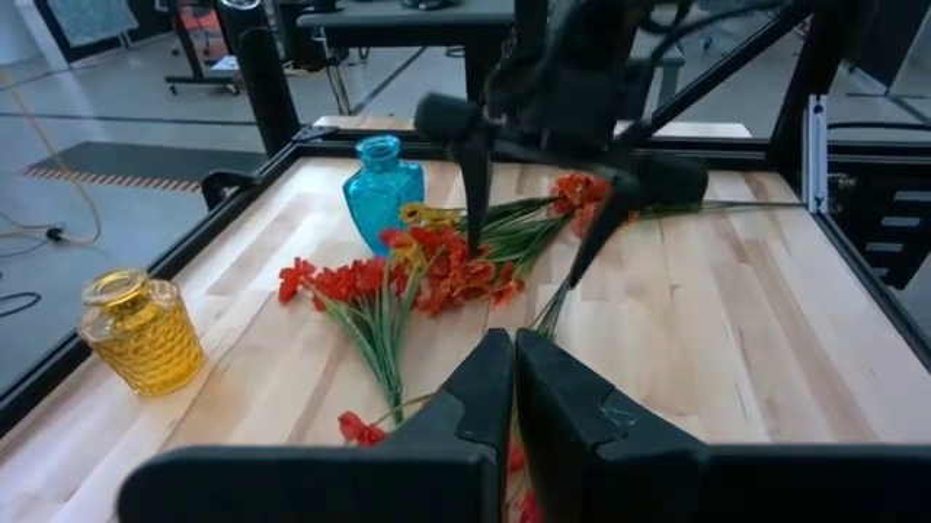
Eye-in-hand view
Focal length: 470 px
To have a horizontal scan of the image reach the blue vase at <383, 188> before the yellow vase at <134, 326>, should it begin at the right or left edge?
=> right
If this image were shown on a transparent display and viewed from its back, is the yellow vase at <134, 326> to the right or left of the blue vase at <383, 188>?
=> right
